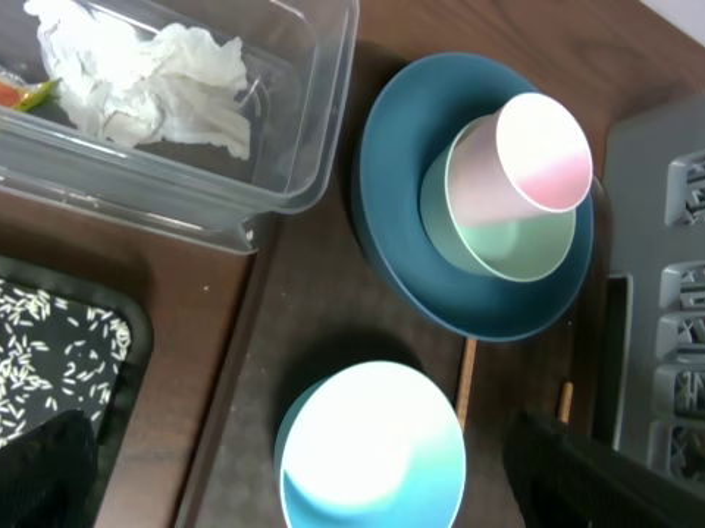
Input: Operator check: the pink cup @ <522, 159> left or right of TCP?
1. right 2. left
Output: 1.
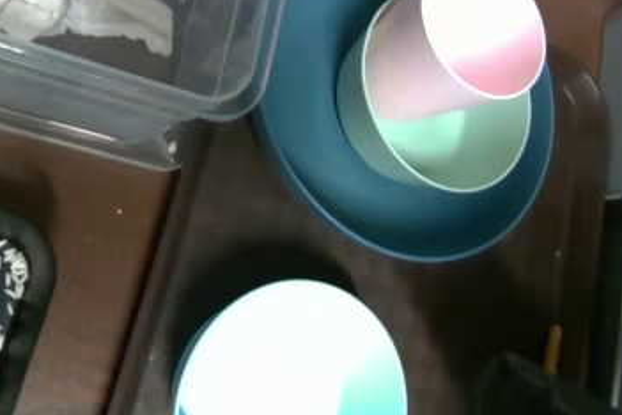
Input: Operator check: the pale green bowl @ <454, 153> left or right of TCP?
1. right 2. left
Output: 1.
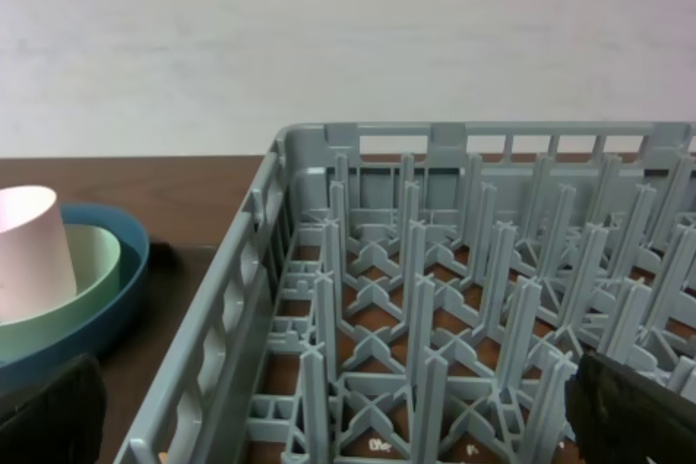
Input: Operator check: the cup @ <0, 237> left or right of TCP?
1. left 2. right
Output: 1.
